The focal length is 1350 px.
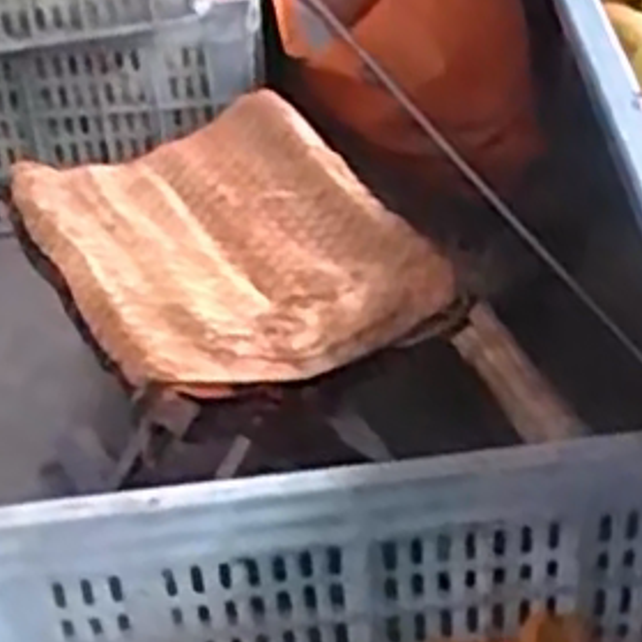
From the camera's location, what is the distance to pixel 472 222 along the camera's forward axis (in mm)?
1397

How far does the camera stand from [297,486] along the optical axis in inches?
32.86

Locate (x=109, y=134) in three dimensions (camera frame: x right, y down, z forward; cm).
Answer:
(-24.0, -21.1, 152.0)

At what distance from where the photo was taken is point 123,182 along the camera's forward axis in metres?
1.09

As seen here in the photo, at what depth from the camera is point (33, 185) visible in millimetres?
1083

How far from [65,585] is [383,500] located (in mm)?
210

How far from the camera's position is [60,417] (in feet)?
4.38

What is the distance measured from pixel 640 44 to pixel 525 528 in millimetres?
338

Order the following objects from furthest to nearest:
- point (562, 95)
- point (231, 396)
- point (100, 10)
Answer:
point (562, 95) > point (100, 10) > point (231, 396)

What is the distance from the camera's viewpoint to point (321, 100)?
151.6cm

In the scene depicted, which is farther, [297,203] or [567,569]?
[297,203]

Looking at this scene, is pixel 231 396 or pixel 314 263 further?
pixel 314 263

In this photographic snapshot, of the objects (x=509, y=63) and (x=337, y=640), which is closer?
(x=337, y=640)

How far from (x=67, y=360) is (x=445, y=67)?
508 mm

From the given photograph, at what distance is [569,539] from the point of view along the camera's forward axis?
0.88 metres

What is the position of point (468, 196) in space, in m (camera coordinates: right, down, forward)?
(0.155, -0.131, 1.411)

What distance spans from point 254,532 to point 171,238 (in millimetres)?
278

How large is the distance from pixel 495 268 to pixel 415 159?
0.551ft

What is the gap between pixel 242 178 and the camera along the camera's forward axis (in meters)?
1.09

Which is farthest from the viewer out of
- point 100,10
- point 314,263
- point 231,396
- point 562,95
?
point 562,95

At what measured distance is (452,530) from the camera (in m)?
0.87

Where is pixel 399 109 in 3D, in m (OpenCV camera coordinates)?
(0.085, -0.229, 1.446)

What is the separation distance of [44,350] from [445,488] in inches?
27.00
